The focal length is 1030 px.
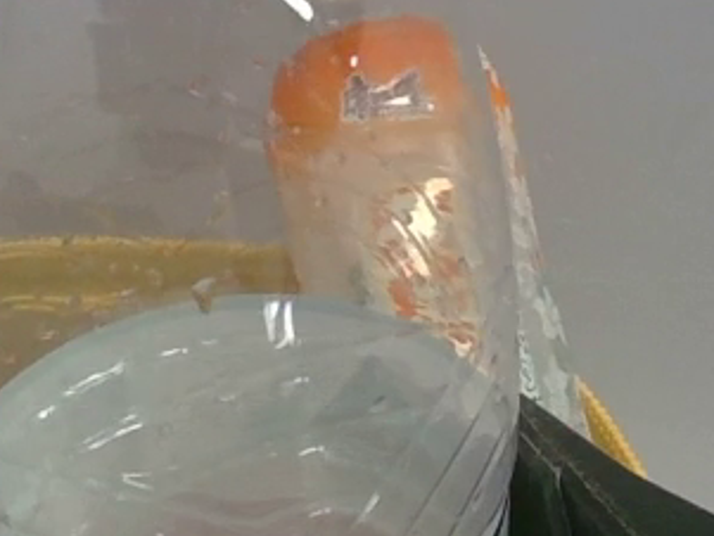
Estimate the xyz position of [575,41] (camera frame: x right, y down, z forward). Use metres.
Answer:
(0.070, -0.073, 0.337)

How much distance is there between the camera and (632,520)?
0.096 meters

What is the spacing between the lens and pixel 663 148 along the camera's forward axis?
38.1 cm

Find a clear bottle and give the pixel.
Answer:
(91, 179)

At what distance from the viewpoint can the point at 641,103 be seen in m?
0.361

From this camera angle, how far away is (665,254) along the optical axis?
1.395ft

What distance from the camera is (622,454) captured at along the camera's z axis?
0.271 m

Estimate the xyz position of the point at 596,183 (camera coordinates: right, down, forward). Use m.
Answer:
(0.088, -0.031, 0.388)

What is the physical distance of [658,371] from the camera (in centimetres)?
48.7

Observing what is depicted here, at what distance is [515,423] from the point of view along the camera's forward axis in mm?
130

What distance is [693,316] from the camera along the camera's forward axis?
0.461m
